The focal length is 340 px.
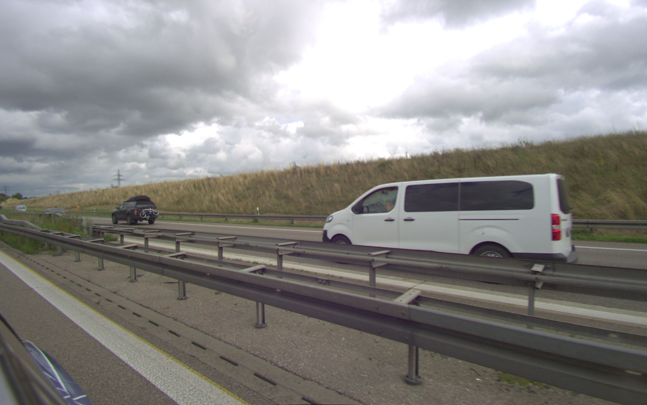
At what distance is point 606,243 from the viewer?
15.7ft

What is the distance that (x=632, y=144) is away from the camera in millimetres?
20842

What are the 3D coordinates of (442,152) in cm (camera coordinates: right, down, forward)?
(1102, -423, 2974)

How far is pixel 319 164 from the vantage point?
38494 mm

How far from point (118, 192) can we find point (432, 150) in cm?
7224

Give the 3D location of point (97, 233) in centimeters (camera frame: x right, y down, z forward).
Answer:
(-857, 120, 1306)

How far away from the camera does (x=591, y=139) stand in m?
22.8

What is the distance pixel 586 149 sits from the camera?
22232 millimetres

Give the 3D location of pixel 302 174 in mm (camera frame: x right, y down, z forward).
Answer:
(-1910, -3090, 39381)

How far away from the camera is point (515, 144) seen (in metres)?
26.0

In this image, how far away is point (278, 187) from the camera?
127ft

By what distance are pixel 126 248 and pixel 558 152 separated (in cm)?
2592

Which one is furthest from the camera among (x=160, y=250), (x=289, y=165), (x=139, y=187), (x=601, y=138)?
(x=139, y=187)

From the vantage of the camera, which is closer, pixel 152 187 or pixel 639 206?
pixel 639 206

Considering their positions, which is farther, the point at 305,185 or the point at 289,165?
the point at 289,165

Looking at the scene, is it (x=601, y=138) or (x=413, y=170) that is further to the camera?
(x=413, y=170)

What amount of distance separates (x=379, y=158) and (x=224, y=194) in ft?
67.8

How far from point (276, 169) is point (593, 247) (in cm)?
3980

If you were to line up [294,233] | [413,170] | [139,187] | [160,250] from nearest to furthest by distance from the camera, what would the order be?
[160,250] < [294,233] < [413,170] < [139,187]

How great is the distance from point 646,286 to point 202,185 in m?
54.0

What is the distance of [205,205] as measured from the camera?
4380 cm

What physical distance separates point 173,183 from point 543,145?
57308 millimetres

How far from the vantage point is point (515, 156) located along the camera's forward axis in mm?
24984
